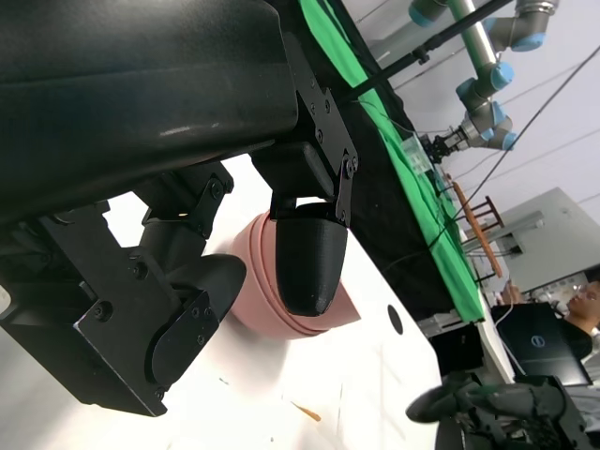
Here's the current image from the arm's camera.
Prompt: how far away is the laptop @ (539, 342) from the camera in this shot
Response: Approximately 1.47 m

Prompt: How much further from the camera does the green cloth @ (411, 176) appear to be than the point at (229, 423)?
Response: Approximately 0.74 m

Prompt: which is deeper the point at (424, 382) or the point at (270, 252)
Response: The point at (424, 382)

